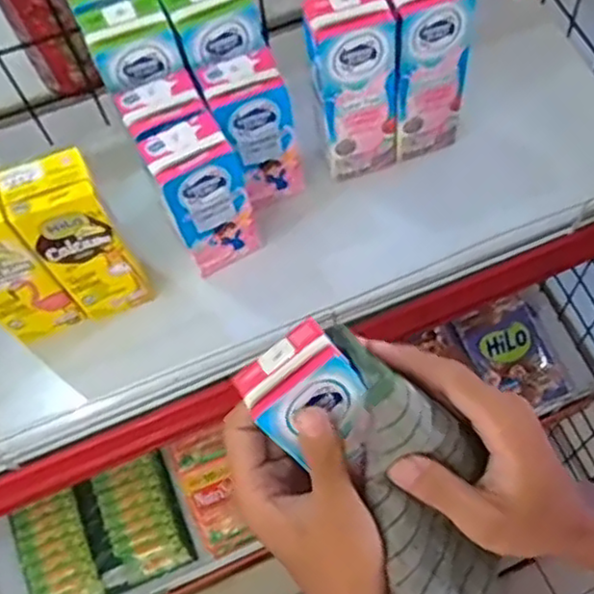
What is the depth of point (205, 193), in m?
0.441
